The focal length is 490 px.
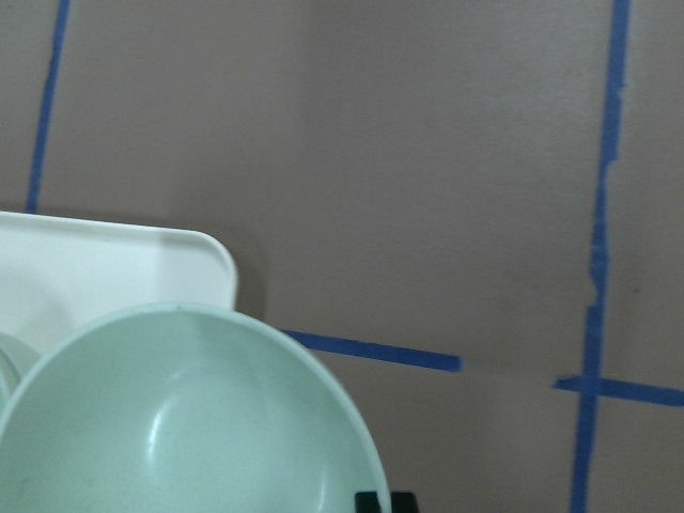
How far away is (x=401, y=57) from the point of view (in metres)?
0.326

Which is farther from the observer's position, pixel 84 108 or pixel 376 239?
pixel 84 108

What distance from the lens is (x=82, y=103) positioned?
0.372 m

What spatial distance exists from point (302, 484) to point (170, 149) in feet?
0.828

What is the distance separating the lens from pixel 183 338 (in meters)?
0.193

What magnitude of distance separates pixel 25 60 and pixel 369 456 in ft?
1.327

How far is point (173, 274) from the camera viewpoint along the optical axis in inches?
13.40

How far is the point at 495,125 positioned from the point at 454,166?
35 mm

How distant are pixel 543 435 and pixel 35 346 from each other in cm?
34.7

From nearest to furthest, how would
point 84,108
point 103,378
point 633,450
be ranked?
point 103,378 < point 633,450 < point 84,108

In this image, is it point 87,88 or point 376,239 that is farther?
point 87,88

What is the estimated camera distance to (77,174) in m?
0.366

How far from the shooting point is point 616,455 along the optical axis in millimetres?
277

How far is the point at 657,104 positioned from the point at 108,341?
0.318 meters

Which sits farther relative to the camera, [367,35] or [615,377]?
[367,35]

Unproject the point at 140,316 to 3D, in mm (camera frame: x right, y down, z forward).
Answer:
(-77, 23, 187)

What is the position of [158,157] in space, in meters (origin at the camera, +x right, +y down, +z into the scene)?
(-0.132, -0.070, 0.354)

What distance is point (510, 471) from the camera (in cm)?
28.7

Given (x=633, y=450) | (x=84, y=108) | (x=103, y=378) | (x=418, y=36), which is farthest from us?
(x=84, y=108)

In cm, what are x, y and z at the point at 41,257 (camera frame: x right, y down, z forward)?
(-22.2, 0.2, 36.3)

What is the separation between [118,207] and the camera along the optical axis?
0.356 meters

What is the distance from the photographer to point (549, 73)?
0.305 m

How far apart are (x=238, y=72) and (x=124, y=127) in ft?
0.311
